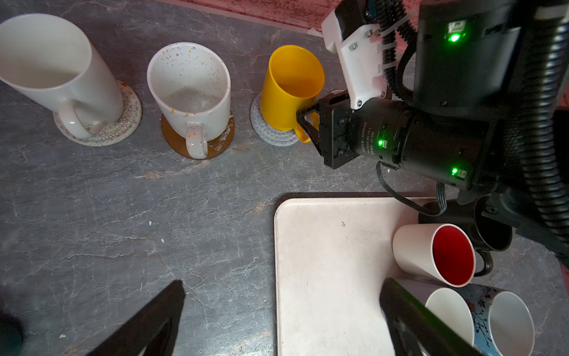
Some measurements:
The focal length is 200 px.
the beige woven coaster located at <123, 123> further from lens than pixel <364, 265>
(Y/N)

N.

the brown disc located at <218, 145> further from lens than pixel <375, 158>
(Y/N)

Y.

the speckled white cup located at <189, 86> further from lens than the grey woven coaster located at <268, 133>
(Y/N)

N.

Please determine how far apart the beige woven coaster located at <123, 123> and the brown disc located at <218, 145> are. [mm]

139 mm.

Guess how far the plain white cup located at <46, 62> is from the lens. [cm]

23 cm.

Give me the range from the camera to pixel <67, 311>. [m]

0.24 m.

